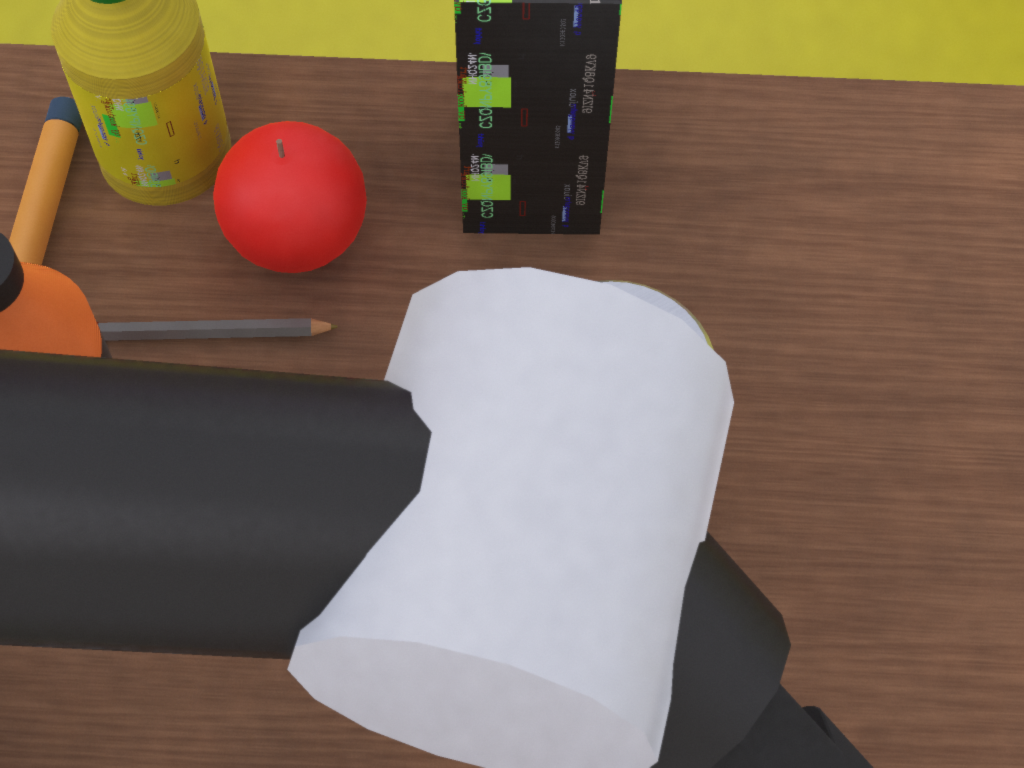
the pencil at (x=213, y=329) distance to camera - 0.709 metres.
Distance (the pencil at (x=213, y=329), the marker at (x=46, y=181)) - 0.112 metres.
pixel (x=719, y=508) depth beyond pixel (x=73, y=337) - 0.097 metres.
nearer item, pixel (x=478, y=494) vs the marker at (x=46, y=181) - Pixel (x=478, y=494).
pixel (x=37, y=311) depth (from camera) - 0.568 metres.
